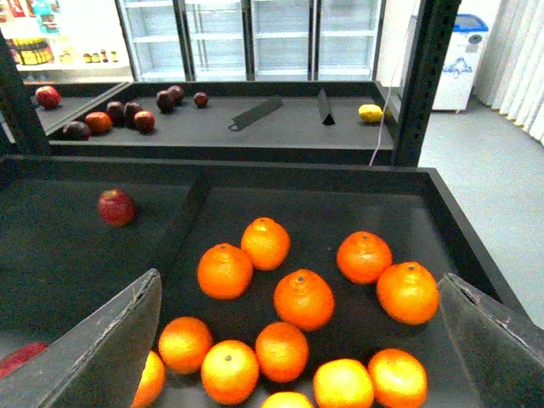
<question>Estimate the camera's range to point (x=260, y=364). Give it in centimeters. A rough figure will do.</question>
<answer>46 cm.</answer>
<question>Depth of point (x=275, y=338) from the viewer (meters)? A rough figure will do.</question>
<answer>0.46 m.</answer>
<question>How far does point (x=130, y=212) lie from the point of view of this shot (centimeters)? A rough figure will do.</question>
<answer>80 cm.</answer>
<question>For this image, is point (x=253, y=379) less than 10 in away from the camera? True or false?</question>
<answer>False.</answer>
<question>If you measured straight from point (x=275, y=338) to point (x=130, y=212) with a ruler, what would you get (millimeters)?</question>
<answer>505 mm.</answer>
